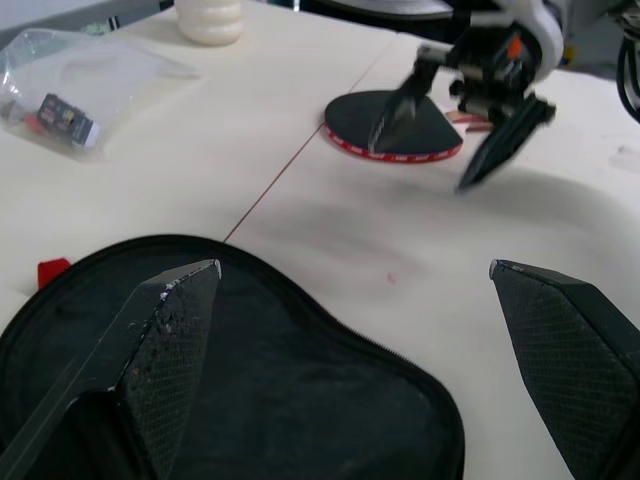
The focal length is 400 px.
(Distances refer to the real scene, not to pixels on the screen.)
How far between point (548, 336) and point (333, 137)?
37.5 centimetres

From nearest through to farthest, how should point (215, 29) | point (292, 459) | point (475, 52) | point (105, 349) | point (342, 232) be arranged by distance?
1. point (105, 349)
2. point (292, 459)
3. point (475, 52)
4. point (342, 232)
5. point (215, 29)

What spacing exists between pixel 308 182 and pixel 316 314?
0.504ft

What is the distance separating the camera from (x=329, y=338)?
251 mm

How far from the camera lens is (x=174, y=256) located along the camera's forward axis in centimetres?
28.4

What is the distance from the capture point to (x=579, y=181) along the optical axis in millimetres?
418

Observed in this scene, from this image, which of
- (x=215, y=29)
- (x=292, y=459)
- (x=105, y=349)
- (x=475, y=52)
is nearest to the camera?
(x=105, y=349)

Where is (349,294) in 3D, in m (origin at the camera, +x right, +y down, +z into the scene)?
(0.021, 0.037, 0.283)

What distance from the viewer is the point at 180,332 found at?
7.5cm

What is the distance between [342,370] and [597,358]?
0.618ft

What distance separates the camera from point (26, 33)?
42.6 cm

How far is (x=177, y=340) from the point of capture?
7.3 cm

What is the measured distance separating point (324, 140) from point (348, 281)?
200mm

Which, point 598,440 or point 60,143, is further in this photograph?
point 60,143

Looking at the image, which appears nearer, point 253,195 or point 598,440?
point 598,440

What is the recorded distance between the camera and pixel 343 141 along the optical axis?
16.40 inches

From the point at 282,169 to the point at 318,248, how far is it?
0.371 feet

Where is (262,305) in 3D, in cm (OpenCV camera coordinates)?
(-3.8, 4.2, 26.4)

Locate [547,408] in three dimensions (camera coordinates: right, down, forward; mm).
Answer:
(46, 33, 78)

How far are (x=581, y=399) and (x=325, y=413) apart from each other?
17.3cm

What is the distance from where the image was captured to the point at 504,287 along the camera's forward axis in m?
0.096

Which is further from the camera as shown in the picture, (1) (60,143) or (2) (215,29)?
(2) (215,29)

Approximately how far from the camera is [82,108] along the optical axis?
379 millimetres
